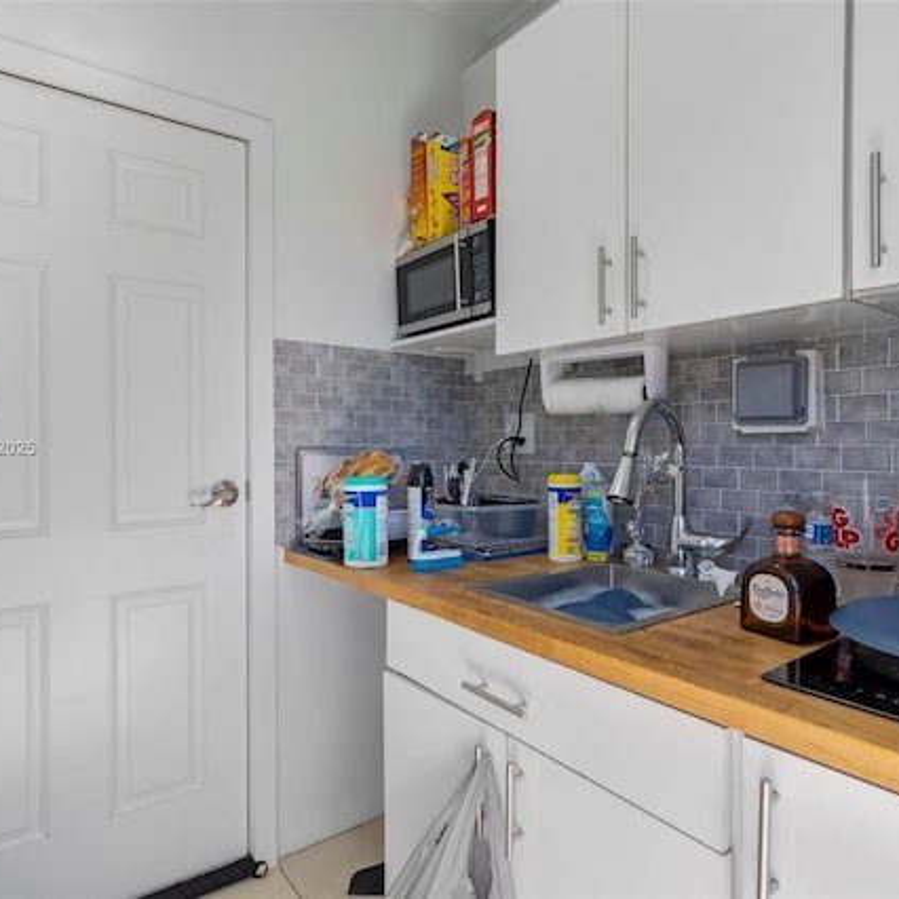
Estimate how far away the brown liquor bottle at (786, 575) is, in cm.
96.0
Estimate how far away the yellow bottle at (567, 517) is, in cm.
157.3
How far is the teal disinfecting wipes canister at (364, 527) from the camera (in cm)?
150.6
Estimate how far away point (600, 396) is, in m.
1.559
